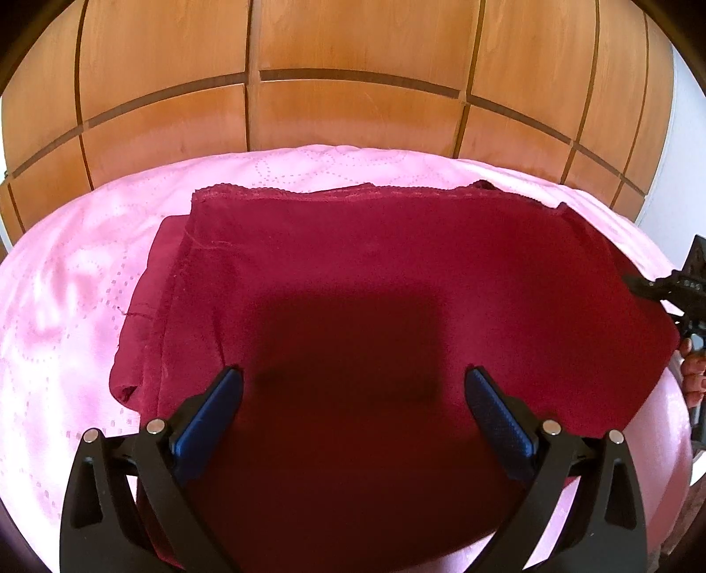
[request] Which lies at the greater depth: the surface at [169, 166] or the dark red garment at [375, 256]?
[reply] The surface at [169, 166]
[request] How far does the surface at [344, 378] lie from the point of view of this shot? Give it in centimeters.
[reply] 11.6 centimeters
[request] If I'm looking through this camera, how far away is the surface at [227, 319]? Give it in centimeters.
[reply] 12.7 centimeters
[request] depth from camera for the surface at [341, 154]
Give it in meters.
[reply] 0.337 meters
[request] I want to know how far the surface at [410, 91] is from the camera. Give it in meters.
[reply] 0.365 meters
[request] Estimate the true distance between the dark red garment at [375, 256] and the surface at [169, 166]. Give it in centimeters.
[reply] 36.3 centimeters
